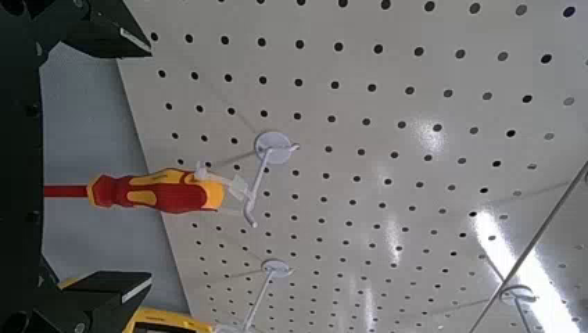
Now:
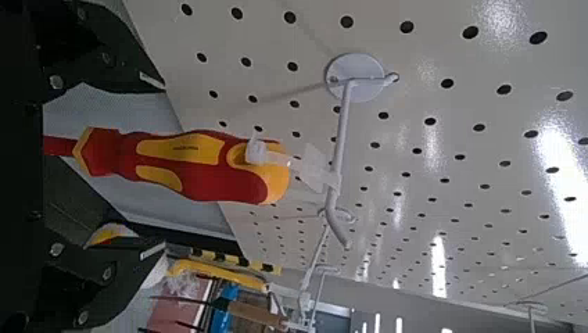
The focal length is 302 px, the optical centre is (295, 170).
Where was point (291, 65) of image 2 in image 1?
[233, 140]
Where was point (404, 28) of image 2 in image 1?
[296, 116]
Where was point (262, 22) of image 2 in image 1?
[215, 114]
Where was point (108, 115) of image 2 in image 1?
hidden
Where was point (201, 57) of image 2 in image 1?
[175, 135]
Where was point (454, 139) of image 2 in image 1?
[343, 188]
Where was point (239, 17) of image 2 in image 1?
[201, 111]
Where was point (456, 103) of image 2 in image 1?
[337, 162]
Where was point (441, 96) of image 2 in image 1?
[327, 158]
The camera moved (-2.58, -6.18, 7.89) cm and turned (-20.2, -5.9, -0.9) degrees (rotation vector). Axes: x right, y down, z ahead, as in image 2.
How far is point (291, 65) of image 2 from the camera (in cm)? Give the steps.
In image 1: (233, 140)
Lens distortion: small
Without the rotation = (233, 140) rotated by (20.2, 5.9, 0.9) degrees = (262, 24)
Shift in y = 24 − 65 = -41 px
Pixels from centre = 24 − 170 = -146 px
Depth = (focal length × move down − pixels from centre × move ahead) ÷ shift = (302 × (-6.18) − (-146) × 7.89) ÷ (-41) = (-1866.36 − (-1151.94)) ÷ (-41) = -714.42 ÷ (-41) = 17.4 cm
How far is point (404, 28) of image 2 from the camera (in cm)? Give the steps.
In image 1: (296, 116)
Lens distortion: small
Without the rotation = (296, 116) rotated by (20.2, 5.9, 0.9) degrees = (332, -7)
Shift in x = 332 − 404 = -72 px
Pixels from centre = 332 − 295 = 37 px
Depth = (focal length × move right − pixels from centre × move ahead) ÷ shift = (302 × (-2.58) − 37 × 7.89) ÷ (-72) = (-779.16 − 291.93) ÷ (-72) = -1071.09 ÷ (-72) = 14.9 cm
